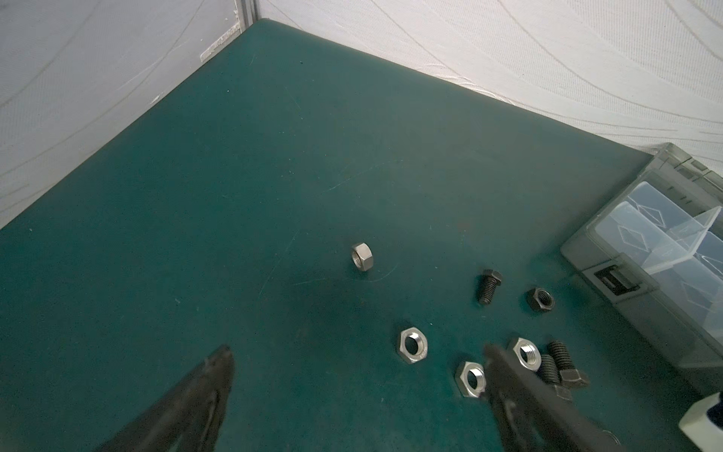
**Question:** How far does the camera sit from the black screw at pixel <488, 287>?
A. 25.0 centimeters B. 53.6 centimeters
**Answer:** A. 25.0 centimeters

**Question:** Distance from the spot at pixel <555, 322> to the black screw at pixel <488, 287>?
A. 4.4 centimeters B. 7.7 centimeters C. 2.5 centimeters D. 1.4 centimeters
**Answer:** B. 7.7 centimeters

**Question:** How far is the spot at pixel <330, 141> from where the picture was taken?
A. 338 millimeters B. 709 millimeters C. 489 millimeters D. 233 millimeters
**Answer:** A. 338 millimeters

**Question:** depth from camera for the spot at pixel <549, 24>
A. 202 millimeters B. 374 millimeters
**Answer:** B. 374 millimeters

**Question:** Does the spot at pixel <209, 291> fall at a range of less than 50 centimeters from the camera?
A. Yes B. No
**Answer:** A. Yes

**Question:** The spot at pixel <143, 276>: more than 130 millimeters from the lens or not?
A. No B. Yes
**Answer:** B. Yes

